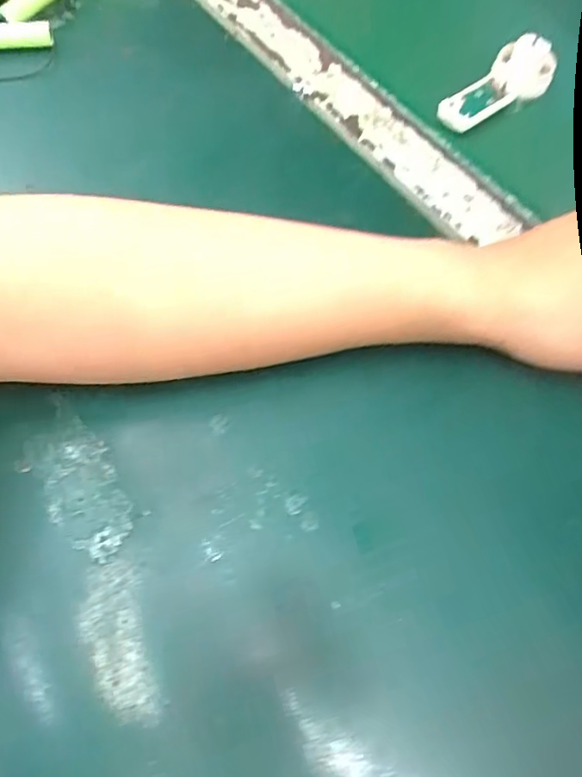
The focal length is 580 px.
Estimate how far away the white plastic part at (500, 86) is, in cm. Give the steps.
Endpoints: (451, 130), (551, 43)
True size ≈ 8.8 cm
Size in pixels = √((551 - 451)² + (130 - 43)²) = 133 px
Depth = focal length × true size / size in pixels = 580 × 8.8 / 133 = 38.4 cm
